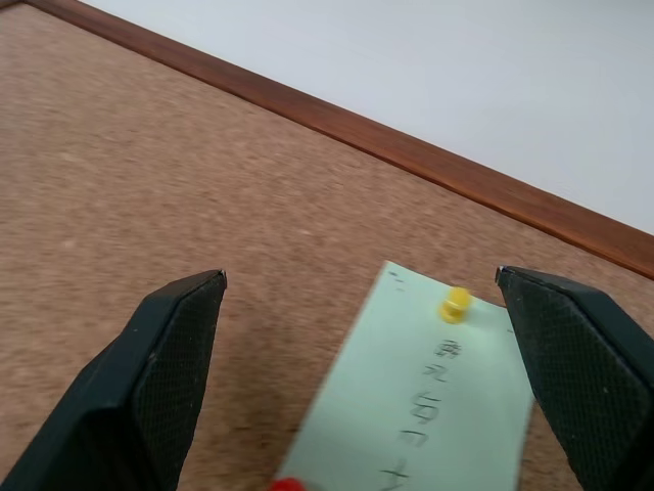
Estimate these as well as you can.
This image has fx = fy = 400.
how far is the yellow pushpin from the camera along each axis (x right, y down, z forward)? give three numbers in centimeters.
3.7, 1.6, 11.1
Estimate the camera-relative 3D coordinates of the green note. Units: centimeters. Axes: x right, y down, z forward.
2.8, 4.1, 10.3
